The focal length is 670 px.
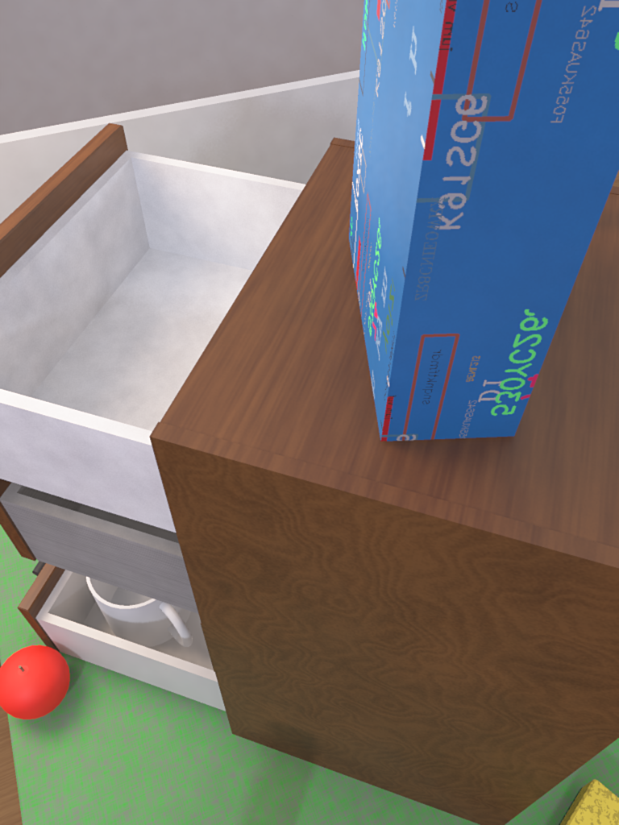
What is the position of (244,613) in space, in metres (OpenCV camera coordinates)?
(-0.040, 0.124, 0.417)

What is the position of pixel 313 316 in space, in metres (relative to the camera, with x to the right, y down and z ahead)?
(0.002, -0.050, 0.351)

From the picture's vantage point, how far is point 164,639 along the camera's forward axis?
70.0 centimetres

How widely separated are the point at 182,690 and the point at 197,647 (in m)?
0.05

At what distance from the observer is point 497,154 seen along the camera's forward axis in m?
0.20

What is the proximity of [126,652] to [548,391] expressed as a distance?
476 mm

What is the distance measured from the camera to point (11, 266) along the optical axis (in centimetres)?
42.3

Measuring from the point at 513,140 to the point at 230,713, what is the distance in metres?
0.55

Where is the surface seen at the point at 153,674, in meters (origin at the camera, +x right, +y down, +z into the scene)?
(-0.150, 0.252, 0.649)

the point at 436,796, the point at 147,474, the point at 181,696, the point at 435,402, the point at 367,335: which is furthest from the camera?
the point at 181,696

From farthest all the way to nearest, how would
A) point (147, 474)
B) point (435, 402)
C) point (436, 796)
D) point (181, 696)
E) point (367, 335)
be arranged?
point (181, 696)
point (436, 796)
point (147, 474)
point (367, 335)
point (435, 402)

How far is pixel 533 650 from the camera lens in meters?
0.33

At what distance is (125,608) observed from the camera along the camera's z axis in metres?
0.63

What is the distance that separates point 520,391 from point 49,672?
55.5 cm

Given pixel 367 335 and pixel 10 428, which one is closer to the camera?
pixel 367 335

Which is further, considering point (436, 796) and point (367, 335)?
point (436, 796)

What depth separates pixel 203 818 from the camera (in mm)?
612

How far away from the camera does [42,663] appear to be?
0.64 m

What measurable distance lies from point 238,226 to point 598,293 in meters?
0.28

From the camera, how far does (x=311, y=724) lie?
548 millimetres

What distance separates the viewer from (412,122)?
0.21 m

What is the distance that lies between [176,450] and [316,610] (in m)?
0.14
